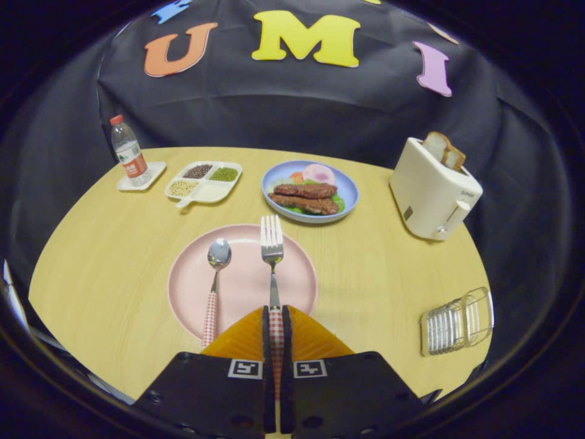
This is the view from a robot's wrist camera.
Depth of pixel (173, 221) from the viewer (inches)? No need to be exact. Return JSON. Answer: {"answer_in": 13}
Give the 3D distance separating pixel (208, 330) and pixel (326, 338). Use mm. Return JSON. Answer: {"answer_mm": 150}
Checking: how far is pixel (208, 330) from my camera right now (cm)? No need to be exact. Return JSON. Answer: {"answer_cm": 17}
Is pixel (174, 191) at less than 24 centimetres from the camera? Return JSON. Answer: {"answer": false}
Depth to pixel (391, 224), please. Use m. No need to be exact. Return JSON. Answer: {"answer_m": 0.39}
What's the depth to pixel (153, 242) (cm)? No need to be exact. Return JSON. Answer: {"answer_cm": 29}
